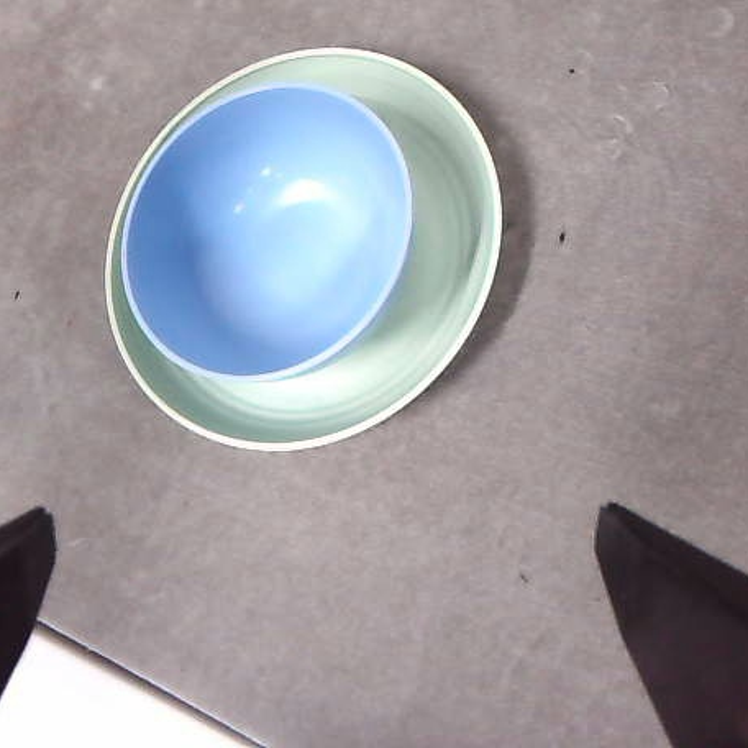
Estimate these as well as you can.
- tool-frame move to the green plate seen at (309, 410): 0.3 inches left; 3.1 inches down; 8.3 inches forward
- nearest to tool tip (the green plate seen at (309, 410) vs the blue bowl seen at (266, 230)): green plate
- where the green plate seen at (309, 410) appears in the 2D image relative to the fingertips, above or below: above
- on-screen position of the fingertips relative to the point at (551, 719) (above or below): above
